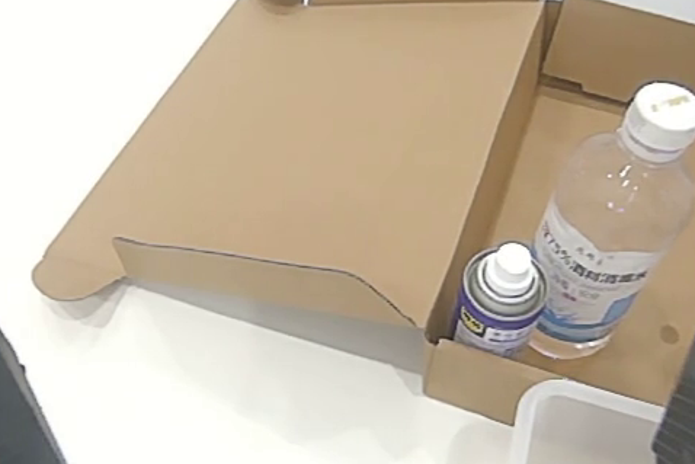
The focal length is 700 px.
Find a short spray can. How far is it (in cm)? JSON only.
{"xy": [502, 287], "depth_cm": 33.9}
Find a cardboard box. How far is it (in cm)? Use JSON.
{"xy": [339, 147], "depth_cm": 47.2}
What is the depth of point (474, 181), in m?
0.426
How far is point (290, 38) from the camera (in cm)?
57.0
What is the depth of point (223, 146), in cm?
50.2
